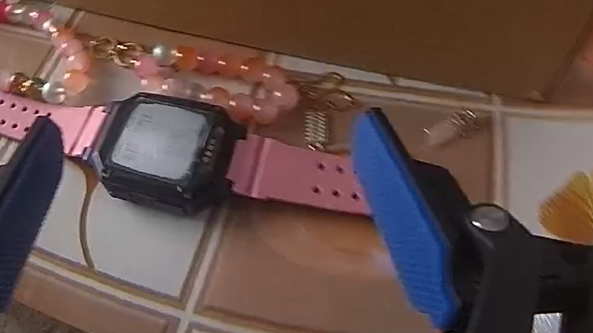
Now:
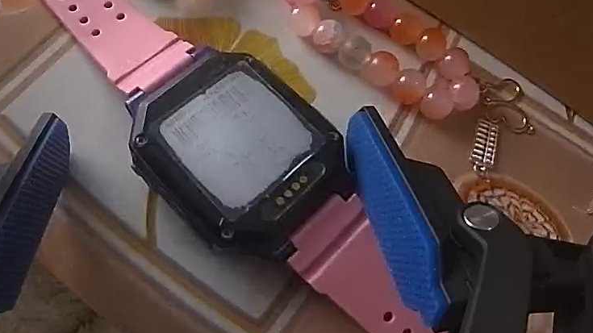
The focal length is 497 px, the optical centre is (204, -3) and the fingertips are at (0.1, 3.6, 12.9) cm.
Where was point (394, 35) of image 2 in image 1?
[223, 73]
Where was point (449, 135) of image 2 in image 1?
[284, 130]
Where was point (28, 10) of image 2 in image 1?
out of view
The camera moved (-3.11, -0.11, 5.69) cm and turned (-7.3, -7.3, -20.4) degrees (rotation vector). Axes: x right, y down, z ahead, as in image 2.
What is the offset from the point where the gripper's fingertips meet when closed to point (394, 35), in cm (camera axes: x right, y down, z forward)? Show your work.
In image 1: (223, 73)
Lens distortion: too large to triangulate
Depth by eye ~ 13.7 cm
Right of the camera ~ 5.6 cm
Down from the camera ~ 1.1 cm
From the fingertips = (right, down, depth) - fingertips = (5.6, 1.1, 13.7) - (0.1, 3.6, 12.9) = (5.5, -2.5, 0.8) cm
Between the fingers? no
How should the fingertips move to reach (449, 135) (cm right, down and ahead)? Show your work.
In image 1: (284, 130)
Lens distortion: too large to triangulate
Depth by eye ~ 11.7 cm
Right of the camera ~ 6.5 cm
Down from the camera ~ 3.7 cm
From the fingertips = (right, down, depth) - fingertips = (6.5, 3.7, 11.7) - (0.1, 3.6, 12.9) = (6.4, 0.1, -1.2) cm
Between the fingers? no
